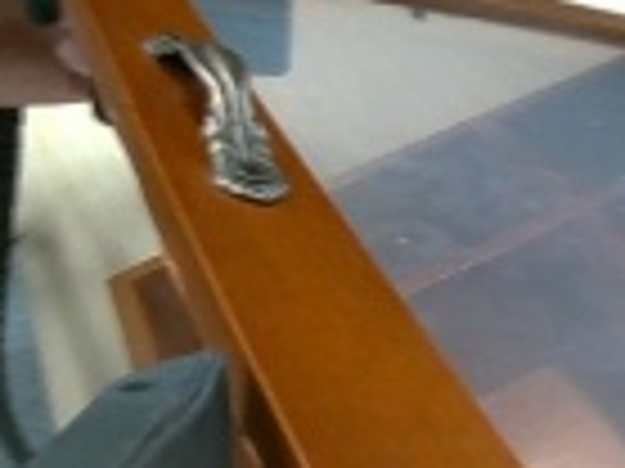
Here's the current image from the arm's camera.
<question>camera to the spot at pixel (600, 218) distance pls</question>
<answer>221 millimetres</answer>
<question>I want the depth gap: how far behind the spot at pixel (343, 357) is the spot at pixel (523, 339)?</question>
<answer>59 millimetres</answer>
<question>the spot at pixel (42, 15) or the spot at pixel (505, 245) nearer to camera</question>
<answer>the spot at pixel (505, 245)</answer>
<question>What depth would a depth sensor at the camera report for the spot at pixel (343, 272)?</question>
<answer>141 millimetres</answer>
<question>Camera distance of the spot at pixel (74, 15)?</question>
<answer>224 millimetres</answer>
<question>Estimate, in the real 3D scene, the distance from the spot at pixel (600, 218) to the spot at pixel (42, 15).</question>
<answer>163 millimetres</answer>
